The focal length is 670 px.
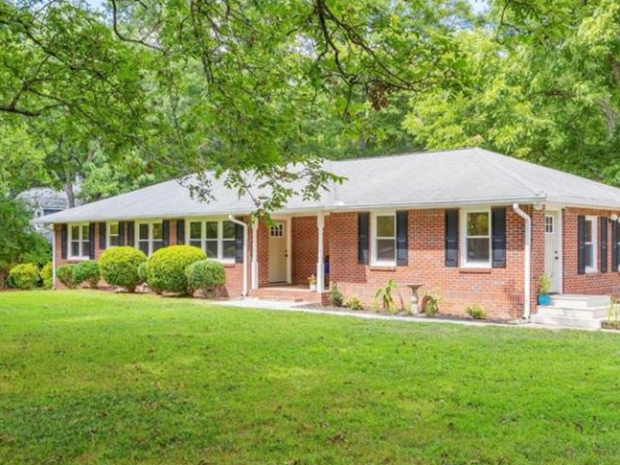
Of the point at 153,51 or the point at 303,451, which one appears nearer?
the point at 303,451

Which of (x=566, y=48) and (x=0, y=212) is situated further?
(x=566, y=48)

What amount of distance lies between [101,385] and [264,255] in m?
12.6

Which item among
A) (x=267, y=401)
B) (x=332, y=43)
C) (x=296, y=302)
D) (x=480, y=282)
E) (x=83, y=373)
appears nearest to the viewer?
(x=332, y=43)

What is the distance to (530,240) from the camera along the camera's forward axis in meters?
13.8

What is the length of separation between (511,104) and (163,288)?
489 inches

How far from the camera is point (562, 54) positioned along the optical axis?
67.0 feet

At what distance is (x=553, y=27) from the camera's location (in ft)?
16.8

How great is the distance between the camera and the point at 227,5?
6.27 m

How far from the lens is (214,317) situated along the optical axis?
1387 cm

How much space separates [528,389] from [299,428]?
2770 millimetres

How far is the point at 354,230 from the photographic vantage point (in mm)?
17098

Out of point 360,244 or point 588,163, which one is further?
point 588,163

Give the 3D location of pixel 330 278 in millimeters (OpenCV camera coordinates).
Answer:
(544, 1235, 17903)

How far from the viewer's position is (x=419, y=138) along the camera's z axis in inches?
1014

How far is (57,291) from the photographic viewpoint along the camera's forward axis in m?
22.4

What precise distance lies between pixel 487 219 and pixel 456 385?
8.03m

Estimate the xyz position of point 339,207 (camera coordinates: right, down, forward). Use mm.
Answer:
(753, -625, 16835)

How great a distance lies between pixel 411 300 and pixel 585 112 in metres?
10.9

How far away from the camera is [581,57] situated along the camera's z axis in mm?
19957

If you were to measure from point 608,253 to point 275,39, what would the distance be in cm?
1301

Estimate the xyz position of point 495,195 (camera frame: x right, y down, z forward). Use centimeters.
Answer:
(395, -79, 1409)

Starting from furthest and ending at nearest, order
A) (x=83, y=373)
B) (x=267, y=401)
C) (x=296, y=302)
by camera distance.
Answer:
(x=296, y=302) → (x=83, y=373) → (x=267, y=401)
